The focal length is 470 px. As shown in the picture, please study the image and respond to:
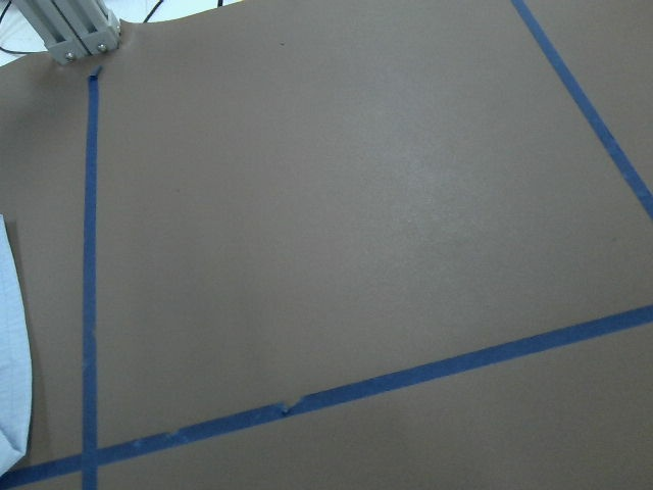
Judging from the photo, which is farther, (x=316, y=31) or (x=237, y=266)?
(x=316, y=31)

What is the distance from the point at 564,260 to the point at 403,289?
106mm

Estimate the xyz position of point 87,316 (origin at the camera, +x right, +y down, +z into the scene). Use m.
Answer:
(-0.172, 0.053, 0.337)

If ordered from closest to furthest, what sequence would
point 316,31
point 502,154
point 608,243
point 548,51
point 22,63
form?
point 608,243 < point 502,154 < point 548,51 < point 316,31 < point 22,63

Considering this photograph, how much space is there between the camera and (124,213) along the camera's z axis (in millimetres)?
376

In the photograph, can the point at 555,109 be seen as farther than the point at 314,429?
Yes

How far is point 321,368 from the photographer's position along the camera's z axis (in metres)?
0.296

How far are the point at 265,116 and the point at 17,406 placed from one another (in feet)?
0.912

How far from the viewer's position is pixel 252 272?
0.335m

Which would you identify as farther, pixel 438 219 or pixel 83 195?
pixel 83 195

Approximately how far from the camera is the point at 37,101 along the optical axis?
17.83 inches

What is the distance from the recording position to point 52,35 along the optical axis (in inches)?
17.27

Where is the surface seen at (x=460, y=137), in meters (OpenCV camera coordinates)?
(0.102, -0.082, 0.363)

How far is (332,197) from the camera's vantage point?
1.164ft

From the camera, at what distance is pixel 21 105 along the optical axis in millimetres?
453

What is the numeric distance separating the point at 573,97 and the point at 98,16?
419mm

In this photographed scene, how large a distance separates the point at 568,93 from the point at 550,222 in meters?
0.119

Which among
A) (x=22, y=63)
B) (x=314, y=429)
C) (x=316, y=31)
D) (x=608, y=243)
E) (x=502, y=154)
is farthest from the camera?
(x=22, y=63)

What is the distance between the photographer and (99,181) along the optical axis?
1.297 ft

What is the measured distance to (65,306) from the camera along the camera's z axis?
1.128 ft

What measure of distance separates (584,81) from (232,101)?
289 millimetres

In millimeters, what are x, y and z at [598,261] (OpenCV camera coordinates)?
(174, 12, 303)

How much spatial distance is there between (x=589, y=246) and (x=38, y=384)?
379 millimetres
